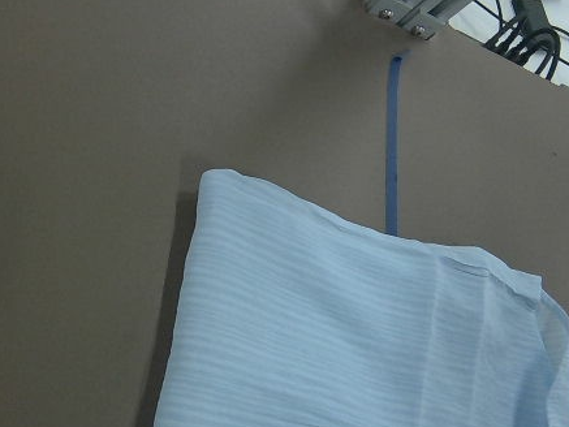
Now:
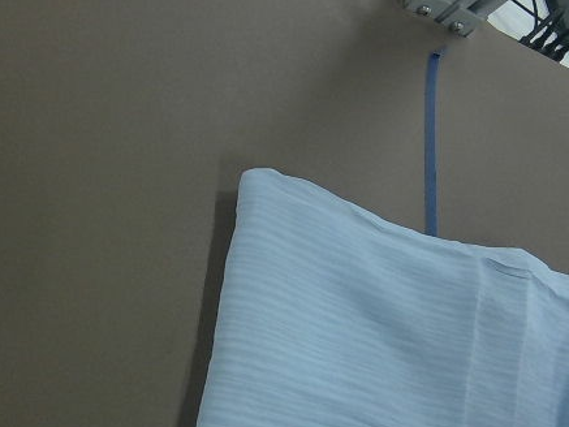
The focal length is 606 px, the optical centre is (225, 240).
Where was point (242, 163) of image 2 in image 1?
[203, 164]
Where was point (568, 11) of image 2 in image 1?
[531, 14]
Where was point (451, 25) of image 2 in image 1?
[413, 29]
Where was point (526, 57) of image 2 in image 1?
[487, 61]
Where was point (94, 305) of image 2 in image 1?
[52, 303]
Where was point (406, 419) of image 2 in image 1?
[364, 414]
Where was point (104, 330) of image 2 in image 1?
[62, 328]
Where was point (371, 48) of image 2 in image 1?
[333, 51]
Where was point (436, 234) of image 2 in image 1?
[396, 234]
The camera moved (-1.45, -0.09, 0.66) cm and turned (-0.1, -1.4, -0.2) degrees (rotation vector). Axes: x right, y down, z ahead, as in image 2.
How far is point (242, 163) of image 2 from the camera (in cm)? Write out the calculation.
In image 1: (203, 164)
Lens distortion: small
Without the rotation = (203, 164) rotated by (0.1, 1.4, 0.2) degrees = (218, 163)
Shift in x = 218 - 242 = -24 px
Pixels from centre = 218 - 225 = -7 px
Depth = (focal length * move right - pixels from centre * move ahead) / shift = (606 * (-1.45) - (-7) * 0.66) / (-24) = (-878.7 - (-4.62)) / (-24) = -874.08 / (-24) = 36.4 cm
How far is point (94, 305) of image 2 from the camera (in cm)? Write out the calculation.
In image 1: (52, 303)
Lens distortion: small
Without the rotation = (52, 303) rotated by (0.1, 1.4, 0.2) degrees = (68, 301)
Shift in x = 68 - 94 = -26 px
Pixels from centre = 68 - 225 = -157 px
Depth = (focal length * move right - pixels from centre * move ahead) / shift = (606 * (-1.45) - (-157) * 0.66) / (-26) = (-878.7 - (-103.62)) / (-26) = -775.08 / (-26) = 29.8 cm
